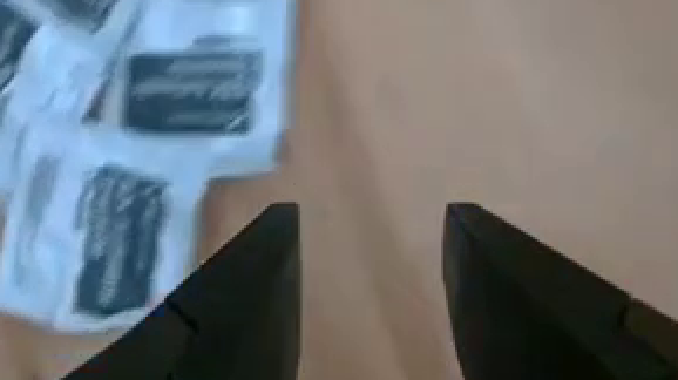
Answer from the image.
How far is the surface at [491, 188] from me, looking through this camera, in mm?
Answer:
154mm.
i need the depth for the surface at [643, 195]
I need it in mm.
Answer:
144mm.
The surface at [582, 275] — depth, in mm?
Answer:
82mm.
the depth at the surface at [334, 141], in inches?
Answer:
7in.
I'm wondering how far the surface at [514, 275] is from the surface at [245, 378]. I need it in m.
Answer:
0.03m.
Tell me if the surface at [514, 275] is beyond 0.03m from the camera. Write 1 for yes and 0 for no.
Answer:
1
